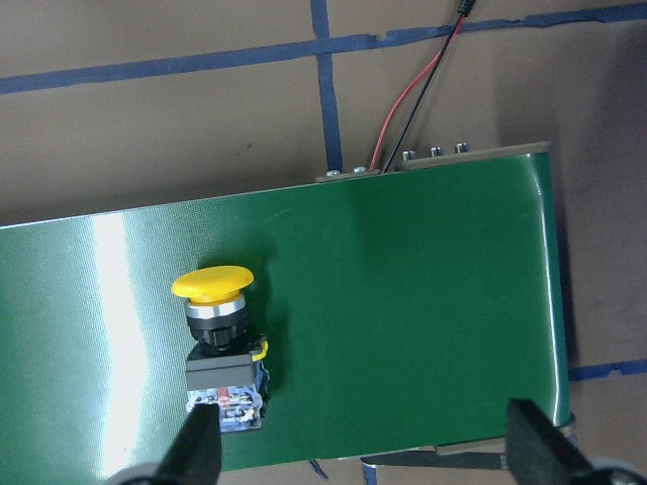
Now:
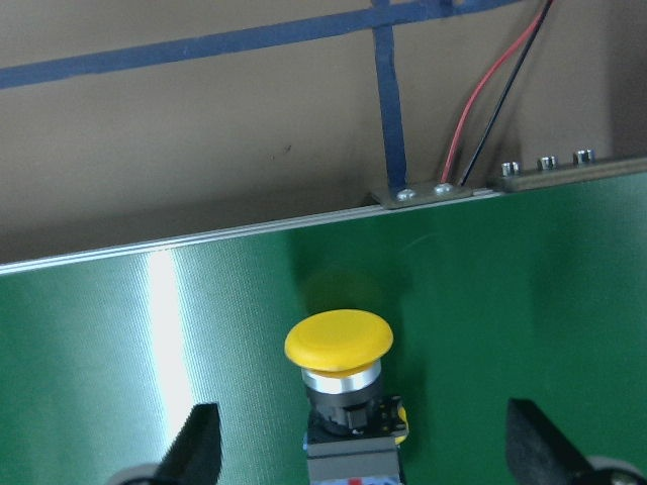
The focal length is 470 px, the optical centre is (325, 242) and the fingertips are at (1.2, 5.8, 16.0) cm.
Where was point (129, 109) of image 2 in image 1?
[122, 112]
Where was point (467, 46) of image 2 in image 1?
[388, 71]
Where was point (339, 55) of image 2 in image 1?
[290, 74]
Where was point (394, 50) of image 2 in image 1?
[333, 72]
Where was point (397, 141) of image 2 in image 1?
[335, 143]
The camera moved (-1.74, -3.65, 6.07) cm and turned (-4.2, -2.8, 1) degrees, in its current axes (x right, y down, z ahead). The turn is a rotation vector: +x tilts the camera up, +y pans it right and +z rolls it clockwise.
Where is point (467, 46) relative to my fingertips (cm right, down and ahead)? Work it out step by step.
Same point in image 1: (388, 71)
Lens distortion: small
With the camera's turn undone = (388, 71) rotated by (4.2, 2.8, -1) degrees = (410, 28)
Parallax in x = 410 - 467 = -57 px
Pixels from centre = 410 - 325 = 85 px
Depth = (focal length * move right - pixels from centre * move ahead) / parallax = (470 * (-1.74) - 85 * 6.07) / (-57) = (-817.8 - 515.95) / (-57) = -1333.75 / (-57) = 23.4 cm
Right of the camera = (x - centre x) * depth / focal length = (467 - 325) * 23.4 / 470 = 7.1 cm
Down from the camera = (y - centre y) * depth / focal length = (46 - 242) * 23.4 / 470 = -9.8 cm
From the fingertips = (right, down, depth) - fingertips = (7.1, -9.8, 23.4) - (1.2, 5.8, 16.0) = (5.9, -15.6, 7.4) cm
Between the fingers? no
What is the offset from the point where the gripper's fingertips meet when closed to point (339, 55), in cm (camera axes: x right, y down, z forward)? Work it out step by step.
Same point in image 1: (290, 74)
Lens distortion: small
With the camera's turn undone = (290, 74) rotated by (4.2, 2.8, -1) degrees = (309, 35)
Parallax in x = 309 - 339 = -30 px
Pixels from centre = 309 - 325 = -16 px
Depth = (focal length * move right - pixels from centre * move ahead) / parallax = (470 * (-1.74) - (-16) * 6.07) / (-30) = (-817.8 - (-97.12)) / (-30) = -720.68 / (-30) = 24.0 cm
Right of the camera = (x - centre x) * depth / focal length = (339 - 325) * 24.0 / 470 = 0.7 cm
Down from the camera = (y - centre y) * depth / focal length = (55 - 242) * 24.0 / 470 = -9.5 cm
From the fingertips = (right, down, depth) - fingertips = (0.7, -9.5, 24.0) - (1.2, 5.8, 16.0) = (-0.5, -15.3, 8.0) cm
Between the fingers? no
